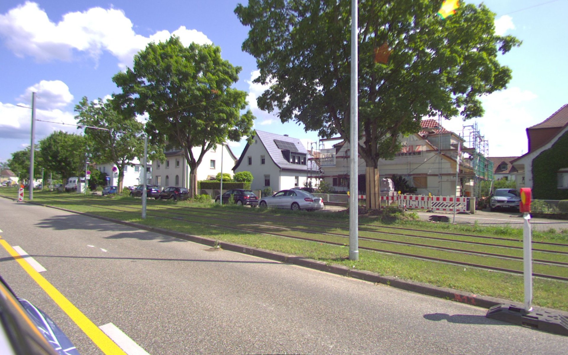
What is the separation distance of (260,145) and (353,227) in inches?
1163

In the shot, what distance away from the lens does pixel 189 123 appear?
27344 mm

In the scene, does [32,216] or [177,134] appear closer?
[32,216]

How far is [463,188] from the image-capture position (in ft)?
92.2

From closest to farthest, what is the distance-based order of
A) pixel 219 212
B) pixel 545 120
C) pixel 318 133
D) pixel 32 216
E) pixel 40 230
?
1. pixel 40 230
2. pixel 32 216
3. pixel 219 212
4. pixel 318 133
5. pixel 545 120

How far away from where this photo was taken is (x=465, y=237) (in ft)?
30.6

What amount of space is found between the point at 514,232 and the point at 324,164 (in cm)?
2256

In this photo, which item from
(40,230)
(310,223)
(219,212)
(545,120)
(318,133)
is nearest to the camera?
(40,230)

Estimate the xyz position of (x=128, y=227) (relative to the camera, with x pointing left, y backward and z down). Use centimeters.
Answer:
(561, -1096, 186)

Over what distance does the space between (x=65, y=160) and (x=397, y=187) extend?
55.8 metres

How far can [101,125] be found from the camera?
33.9m

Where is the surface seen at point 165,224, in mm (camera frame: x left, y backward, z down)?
(4336, -11246, 1789)

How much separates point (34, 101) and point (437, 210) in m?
36.3

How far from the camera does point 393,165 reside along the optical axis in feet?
92.5

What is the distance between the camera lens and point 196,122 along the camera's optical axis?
2563 centimetres

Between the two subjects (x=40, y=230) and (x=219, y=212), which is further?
(x=219, y=212)

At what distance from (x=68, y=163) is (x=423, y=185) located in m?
56.7

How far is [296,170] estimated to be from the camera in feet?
130

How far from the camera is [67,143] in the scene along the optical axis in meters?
46.9

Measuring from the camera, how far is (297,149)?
149ft

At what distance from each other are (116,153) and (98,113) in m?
6.16

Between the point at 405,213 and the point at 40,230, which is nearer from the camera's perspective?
the point at 40,230

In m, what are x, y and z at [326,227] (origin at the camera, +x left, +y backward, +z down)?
(-1.83, -11.52, 1.93)
